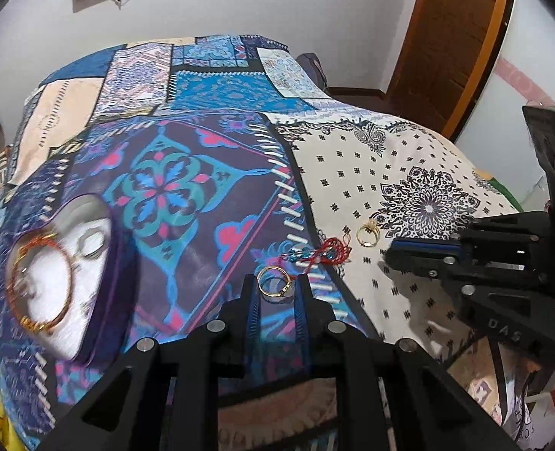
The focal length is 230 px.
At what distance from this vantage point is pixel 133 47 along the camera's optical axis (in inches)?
15.85

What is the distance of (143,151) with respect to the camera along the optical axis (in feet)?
0.529

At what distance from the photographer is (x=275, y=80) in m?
0.468

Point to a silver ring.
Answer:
(91, 244)

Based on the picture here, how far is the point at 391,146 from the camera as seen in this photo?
22.4 cm

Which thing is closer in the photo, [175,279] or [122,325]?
[122,325]

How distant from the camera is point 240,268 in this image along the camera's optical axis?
0.459 feet

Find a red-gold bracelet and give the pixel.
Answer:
(38,278)

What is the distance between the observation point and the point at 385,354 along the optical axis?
0.211ft

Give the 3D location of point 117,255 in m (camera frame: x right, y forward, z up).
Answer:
(-0.084, 0.101, -0.016)

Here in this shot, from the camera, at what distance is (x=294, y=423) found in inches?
3.42

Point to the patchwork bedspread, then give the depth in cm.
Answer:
[186, 191], 15.0 cm

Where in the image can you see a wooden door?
(452, 42)

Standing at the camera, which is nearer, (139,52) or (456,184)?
(456,184)

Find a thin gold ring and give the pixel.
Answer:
(274,286)

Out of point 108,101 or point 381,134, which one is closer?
point 381,134

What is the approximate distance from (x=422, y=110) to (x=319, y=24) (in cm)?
102.7

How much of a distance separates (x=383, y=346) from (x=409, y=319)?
9.0 cm

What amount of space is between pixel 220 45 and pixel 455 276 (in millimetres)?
670

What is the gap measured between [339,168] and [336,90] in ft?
6.002

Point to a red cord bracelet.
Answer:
(324, 252)

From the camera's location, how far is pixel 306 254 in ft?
0.519

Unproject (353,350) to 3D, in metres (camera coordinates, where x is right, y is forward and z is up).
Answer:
(0.024, 0.064, -0.040)
